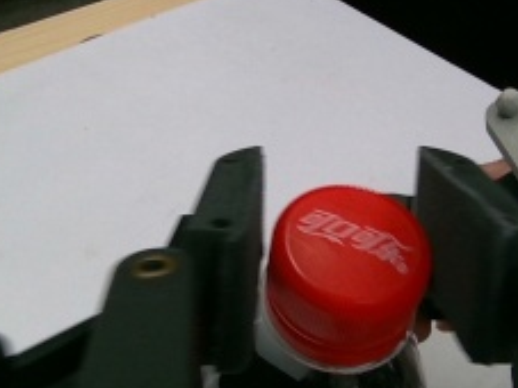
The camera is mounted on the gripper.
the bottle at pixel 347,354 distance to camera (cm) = 9
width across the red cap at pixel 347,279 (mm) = 29
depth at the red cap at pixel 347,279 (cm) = 9
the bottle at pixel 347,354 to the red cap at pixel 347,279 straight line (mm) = 14
